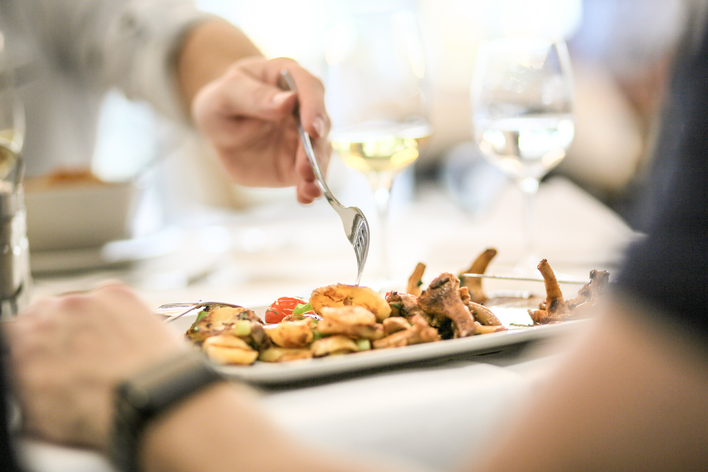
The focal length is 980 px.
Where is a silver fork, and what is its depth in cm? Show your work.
Pixel: (344, 213)
Endpoints: (280, 70), (359, 281)
Apparent span = √((359 − 280)² + (281 − 70)²) = 225 px
Actual span ≈ 18.5 cm
Distance = focal length × actual span / apparent span = 980 × 18.5 / 225 = 80.6 cm
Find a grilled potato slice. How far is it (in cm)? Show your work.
Pixel: (350, 299)
Endpoints: (311, 294), (390, 307)
Apparent span = √((390 − 311)² + (307 − 294)²) = 80 px
Actual span ≈ 6.0 cm
Distance = focal length × actual span / apparent span = 980 × 6.0 / 80 = 73.5 cm
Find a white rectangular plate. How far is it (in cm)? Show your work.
Pixel: (382, 355)
Endpoints: (218, 369), (583, 324)
Apparent span = √((583 − 218)² + (369 − 324)²) = 368 px
Actual span ≈ 24.3 cm
Distance = focal length × actual span / apparent span = 980 × 24.3 / 368 = 64.7 cm
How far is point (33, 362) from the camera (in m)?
0.631
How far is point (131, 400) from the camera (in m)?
0.574
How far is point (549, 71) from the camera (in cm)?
108.6
